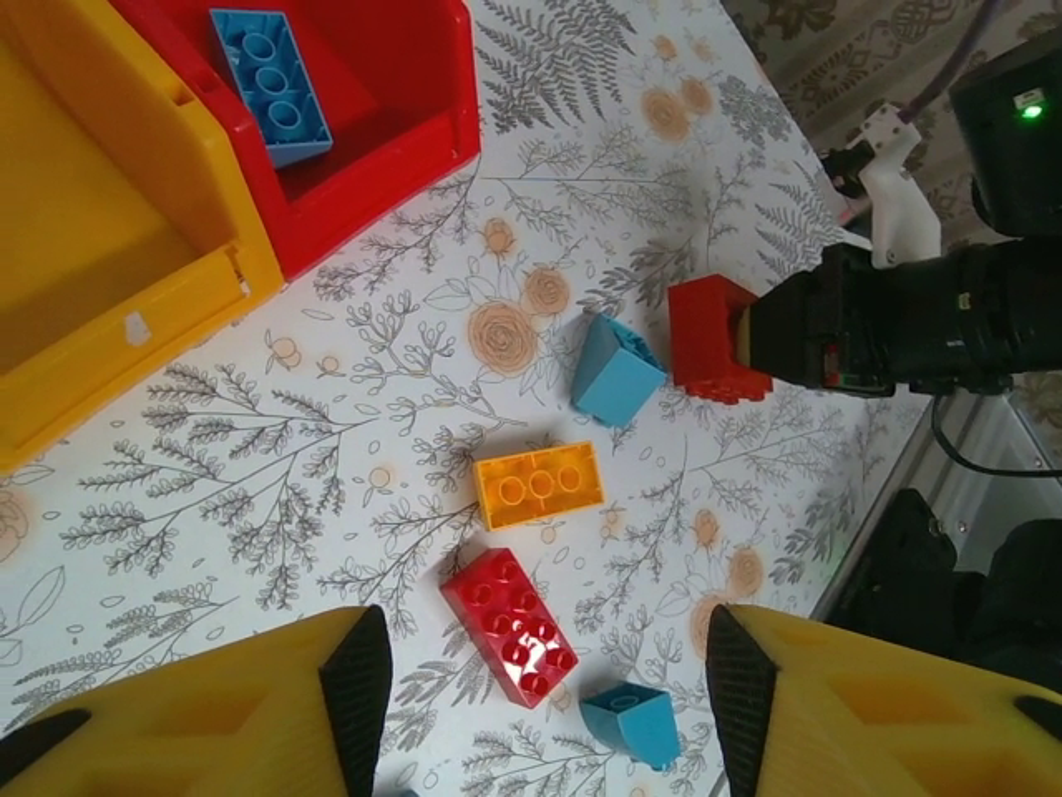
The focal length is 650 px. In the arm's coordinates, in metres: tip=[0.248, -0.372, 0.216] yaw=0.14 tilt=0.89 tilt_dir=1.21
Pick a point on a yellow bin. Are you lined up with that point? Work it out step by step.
Yellow bin: at (135, 244)
Spot straight below the gripper: (297, 612)
Offset right in the image: about -0.077 m
Offset up in the image: about 0.140 m
Image right, in the arm's axes = (cos(yaw), sin(yaw)) = (cos(0.14), sin(0.14)) = (0.990, 0.140)
Image up, in the arm's axes = (-sin(yaw), cos(yaw)) = (-0.140, 0.990)
Move = offset right * image right + offset up * image up = -0.077 * (0.990, 0.140) + 0.140 * (-0.140, 0.990) = (-0.096, 0.128) m
Target = tip + move = (0.248, -0.372) + (-0.096, 0.128) = (0.152, -0.244) m
Distance to move = sqrt((-0.096)^2 + 0.128^2) = 0.160 m
Lined up (within 0.02 m)? 0.160 >= 0.02, so no
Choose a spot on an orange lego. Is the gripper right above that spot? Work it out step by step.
Orange lego: at (536, 485)
Spot straight below the gripper: (297, 612)
Offset right in the image: about 0.101 m
Offset up in the image: about 0.055 m
Image right, in the arm's axes = (cos(yaw), sin(yaw)) = (cos(0.14), sin(0.14)) = (0.990, 0.140)
Image up, in the arm's axes = (-sin(yaw), cos(yaw)) = (-0.140, 0.990)
Move = offset right * image right + offset up * image up = 0.101 * (0.990, 0.140) + 0.055 * (-0.140, 0.990) = (0.092, 0.069) m
Target = tip + move = (0.248, -0.372) + (0.092, 0.069) = (0.340, -0.303) m
Distance to move = sqrt(0.092^2 + 0.069^2) = 0.115 m
Lined up (within 0.02 m)? 0.115 >= 0.02, so no
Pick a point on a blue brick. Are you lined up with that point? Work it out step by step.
Blue brick: at (618, 374)
Spot straight below the gripper: (297, 612)
Offset right in the image: about 0.139 m
Offset up in the image: about 0.113 m
Image right, in the arm's axes = (cos(yaw), sin(yaw)) = (cos(0.14), sin(0.14)) = (0.990, 0.140)
Image up, in the arm's axes = (-sin(yaw), cos(yaw)) = (-0.140, 0.990)
Move = offset right * image right + offset up * image up = 0.139 * (0.990, 0.140) + 0.113 * (-0.140, 0.990) = (0.122, 0.131) m
Target = tip + move = (0.248, -0.372) + (0.122, 0.131) = (0.370, -0.241) m
Distance to move = sqrt(0.122^2 + 0.131^2) = 0.179 m
Lined up (within 0.02 m)? 0.179 >= 0.02, so no
